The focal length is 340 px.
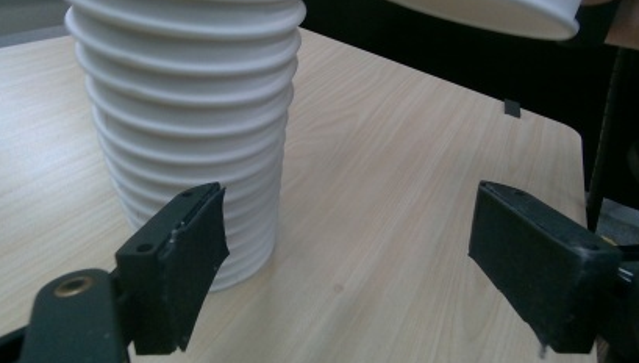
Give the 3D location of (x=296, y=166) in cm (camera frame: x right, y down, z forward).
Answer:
(-2.0, -1.3, 29.5)

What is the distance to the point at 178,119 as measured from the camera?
12.2 cm

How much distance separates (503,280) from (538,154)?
1.203 feet

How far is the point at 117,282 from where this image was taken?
0.064 metres

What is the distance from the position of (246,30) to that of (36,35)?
1.589m

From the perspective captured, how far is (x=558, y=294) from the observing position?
6.7cm

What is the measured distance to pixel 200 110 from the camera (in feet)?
0.400

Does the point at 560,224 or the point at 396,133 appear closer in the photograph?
the point at 560,224

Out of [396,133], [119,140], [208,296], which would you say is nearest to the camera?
[119,140]

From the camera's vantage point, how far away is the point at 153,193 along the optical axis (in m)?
0.145

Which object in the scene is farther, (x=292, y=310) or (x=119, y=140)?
(x=292, y=310)

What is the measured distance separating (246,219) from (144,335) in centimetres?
10.5

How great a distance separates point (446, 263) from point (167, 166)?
195 mm

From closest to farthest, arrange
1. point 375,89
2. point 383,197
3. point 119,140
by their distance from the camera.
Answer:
point 119,140
point 383,197
point 375,89

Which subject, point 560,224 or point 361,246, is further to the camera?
point 361,246

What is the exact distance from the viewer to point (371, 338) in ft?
0.631

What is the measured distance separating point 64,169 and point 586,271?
0.994 ft

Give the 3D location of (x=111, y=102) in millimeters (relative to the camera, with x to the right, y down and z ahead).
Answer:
(-76, -29, 123)

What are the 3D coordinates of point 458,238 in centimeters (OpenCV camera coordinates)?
(10.7, 4.4, 26.2)

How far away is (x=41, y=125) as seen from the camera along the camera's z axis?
0.281 m

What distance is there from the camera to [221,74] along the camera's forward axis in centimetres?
11.3

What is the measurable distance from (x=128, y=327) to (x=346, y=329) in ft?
0.489

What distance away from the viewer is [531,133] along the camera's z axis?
418 mm
